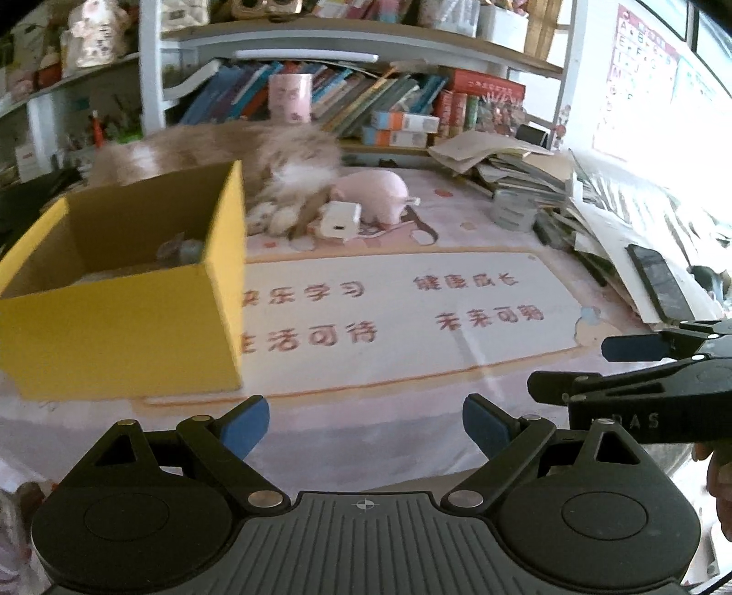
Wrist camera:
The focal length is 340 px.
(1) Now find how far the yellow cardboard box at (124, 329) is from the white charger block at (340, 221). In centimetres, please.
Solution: approx 28.2 centimetres
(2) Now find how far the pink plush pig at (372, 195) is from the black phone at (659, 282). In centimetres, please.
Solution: approx 44.6 centimetres
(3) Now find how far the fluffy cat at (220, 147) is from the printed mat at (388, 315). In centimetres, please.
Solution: approx 38.4 centimetres
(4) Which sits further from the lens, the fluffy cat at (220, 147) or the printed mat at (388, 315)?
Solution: The fluffy cat is deeper.
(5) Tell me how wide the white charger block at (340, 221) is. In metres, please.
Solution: About 0.047 metres across.
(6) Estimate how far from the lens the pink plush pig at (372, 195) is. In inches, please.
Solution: Depth: 17.5 inches.
